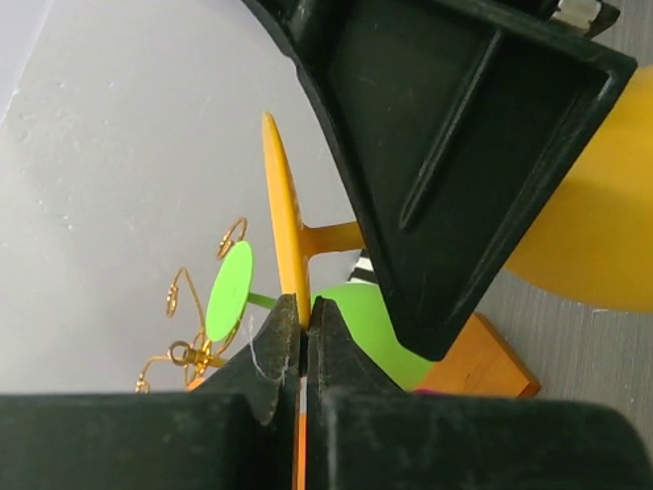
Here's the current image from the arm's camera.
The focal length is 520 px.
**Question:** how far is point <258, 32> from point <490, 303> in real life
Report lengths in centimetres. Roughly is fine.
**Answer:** 56 centimeters

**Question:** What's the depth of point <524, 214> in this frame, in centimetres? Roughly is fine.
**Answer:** 11 centimeters

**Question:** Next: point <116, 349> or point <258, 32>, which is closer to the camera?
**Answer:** point <116, 349>

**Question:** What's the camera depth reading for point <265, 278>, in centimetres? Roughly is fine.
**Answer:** 83 centimeters

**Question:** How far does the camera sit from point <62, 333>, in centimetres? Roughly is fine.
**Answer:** 69 centimeters

